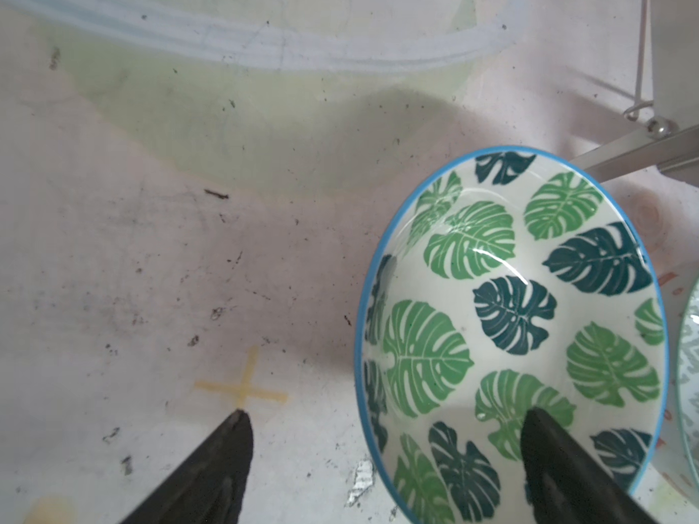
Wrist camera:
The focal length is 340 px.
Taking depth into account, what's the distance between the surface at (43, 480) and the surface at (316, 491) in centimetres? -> 8.8
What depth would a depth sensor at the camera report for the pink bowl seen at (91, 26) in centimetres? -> Pink bowl not visible
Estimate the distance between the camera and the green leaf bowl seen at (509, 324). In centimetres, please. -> 15.5
